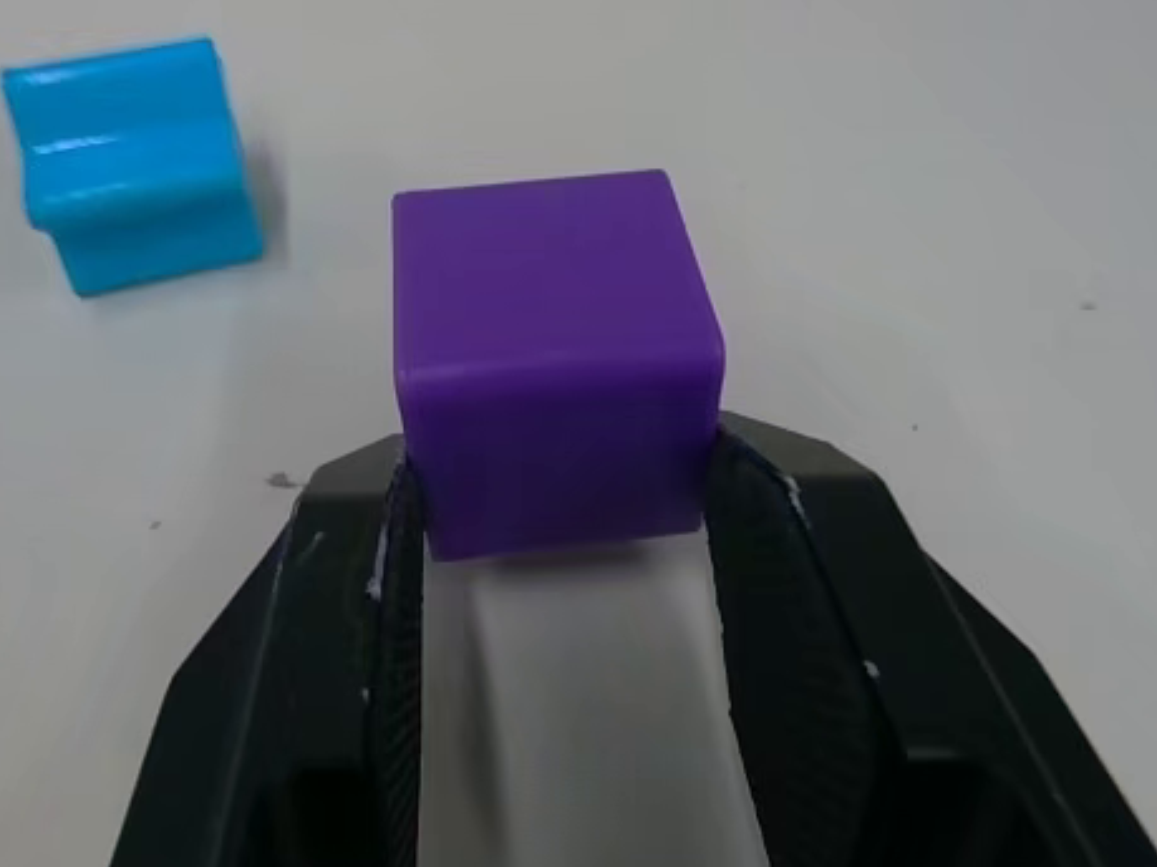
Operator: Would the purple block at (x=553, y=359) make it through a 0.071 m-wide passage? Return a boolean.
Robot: true
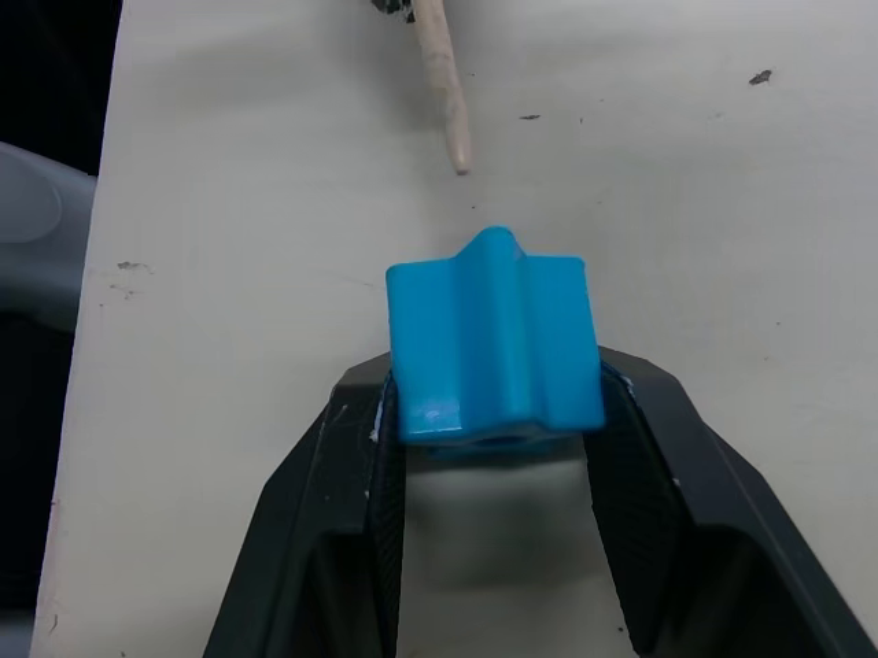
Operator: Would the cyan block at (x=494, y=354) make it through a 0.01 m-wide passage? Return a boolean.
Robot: false
